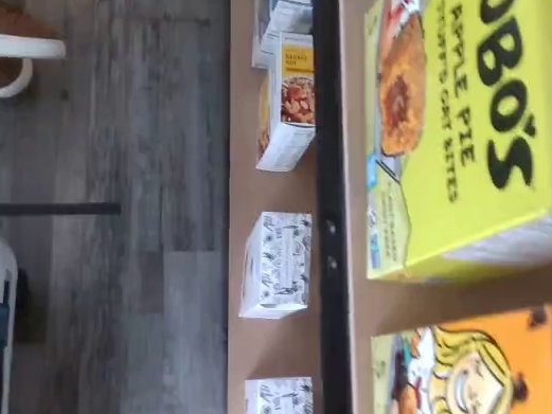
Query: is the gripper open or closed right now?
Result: can't tell, no gripper clearly in view
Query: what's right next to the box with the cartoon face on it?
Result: the yellow-green apple pie box
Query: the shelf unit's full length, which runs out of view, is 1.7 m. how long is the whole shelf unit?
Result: the whole shelf unit is 1.7 m long.
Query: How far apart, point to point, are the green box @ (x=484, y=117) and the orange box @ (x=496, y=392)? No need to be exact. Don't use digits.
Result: Nine centimetres.
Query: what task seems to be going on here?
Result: maybe checking or handling boxes on shelves
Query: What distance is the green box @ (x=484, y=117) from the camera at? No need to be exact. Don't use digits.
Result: Twenty-three centimetres.
